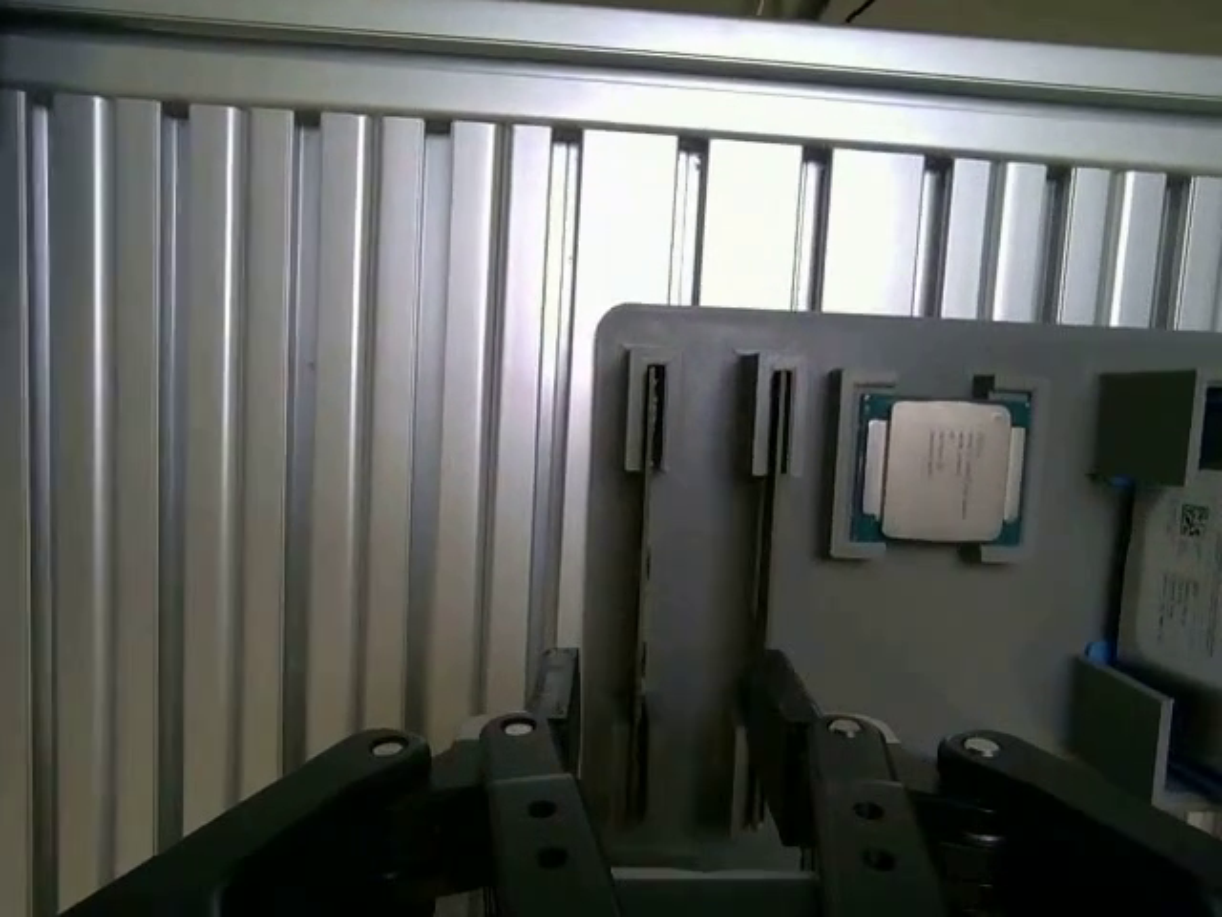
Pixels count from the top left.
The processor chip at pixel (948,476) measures 4 cm across.
